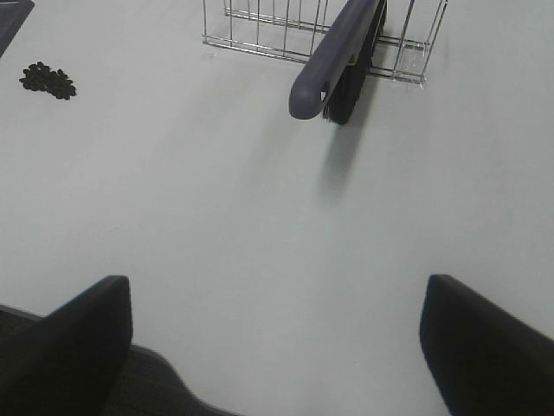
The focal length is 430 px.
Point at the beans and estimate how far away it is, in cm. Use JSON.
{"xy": [48, 80], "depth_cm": 51.7}
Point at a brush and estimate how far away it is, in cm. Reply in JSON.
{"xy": [333, 56], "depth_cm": 35.7}
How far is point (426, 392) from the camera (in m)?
0.327
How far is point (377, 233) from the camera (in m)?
0.411
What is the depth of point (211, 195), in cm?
43.0
